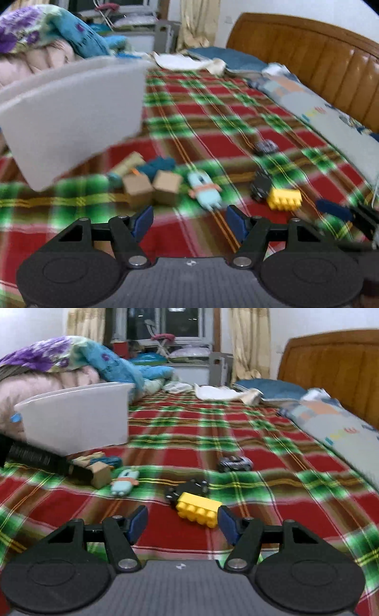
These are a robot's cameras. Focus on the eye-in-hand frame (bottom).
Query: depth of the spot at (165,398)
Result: 37.2 in.
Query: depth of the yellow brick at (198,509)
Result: 7.9 in.
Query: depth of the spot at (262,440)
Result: 17.2 in.
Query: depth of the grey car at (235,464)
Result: 12.2 in.
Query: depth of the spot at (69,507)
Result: 8.3 in.
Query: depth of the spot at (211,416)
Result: 24.3 in.
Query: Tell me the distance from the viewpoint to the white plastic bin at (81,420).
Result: 13.2 in.
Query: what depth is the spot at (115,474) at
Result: 11.4 in.
